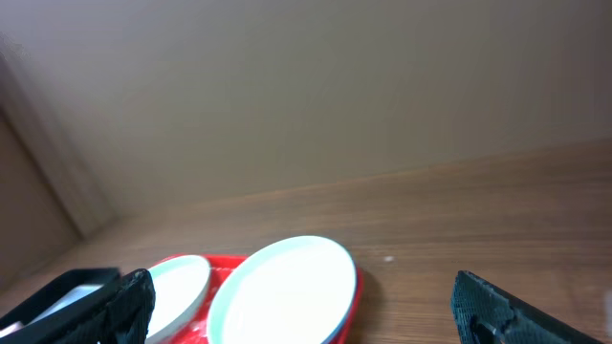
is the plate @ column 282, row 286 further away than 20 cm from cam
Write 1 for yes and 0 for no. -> 1
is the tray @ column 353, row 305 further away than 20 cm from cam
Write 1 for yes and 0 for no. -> 1
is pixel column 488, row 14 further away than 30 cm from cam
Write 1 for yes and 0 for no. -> 1
